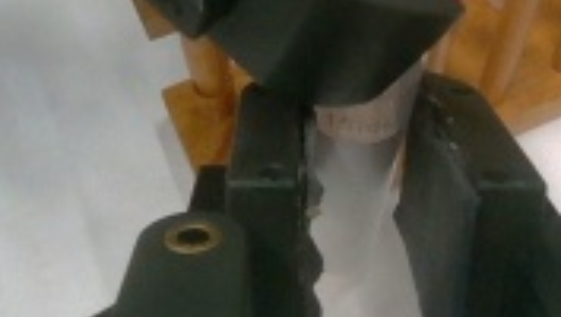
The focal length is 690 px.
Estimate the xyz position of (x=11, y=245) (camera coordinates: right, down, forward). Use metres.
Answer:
(-0.092, 0.029, 0.239)

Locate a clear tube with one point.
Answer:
[347, 147]

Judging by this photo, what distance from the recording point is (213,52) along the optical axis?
0.213 metres

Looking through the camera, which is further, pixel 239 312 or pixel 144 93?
pixel 144 93

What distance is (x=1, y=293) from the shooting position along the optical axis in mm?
229

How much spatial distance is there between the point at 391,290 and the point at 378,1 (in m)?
0.180

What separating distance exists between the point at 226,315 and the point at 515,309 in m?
0.038

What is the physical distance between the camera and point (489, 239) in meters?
0.075

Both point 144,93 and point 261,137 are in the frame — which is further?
point 144,93

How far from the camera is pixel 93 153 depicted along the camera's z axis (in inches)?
10.17

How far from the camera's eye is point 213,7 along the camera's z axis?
6.9 cm

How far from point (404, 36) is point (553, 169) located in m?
0.199

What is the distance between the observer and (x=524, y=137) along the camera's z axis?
248mm

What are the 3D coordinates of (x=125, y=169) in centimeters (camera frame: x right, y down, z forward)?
(-5.6, 0.4, 25.3)

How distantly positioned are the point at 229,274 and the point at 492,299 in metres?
0.033

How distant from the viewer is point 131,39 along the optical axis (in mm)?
290

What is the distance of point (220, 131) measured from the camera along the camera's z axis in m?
0.239

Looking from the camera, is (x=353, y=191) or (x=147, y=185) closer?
(x=353, y=191)
